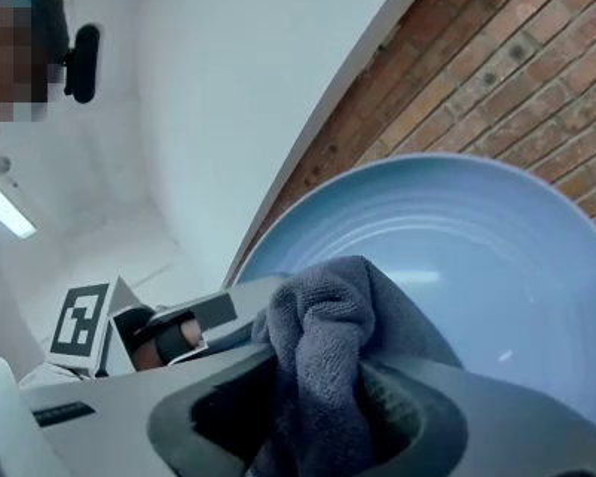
Input: Determine whether the cloth seen at (327, 370) is positioned at a distance of less than 4.7 centimetres from the camera.
Output: no
Input: the spot at pixel (333, 39) further than 20 centimetres from cam
Output: yes
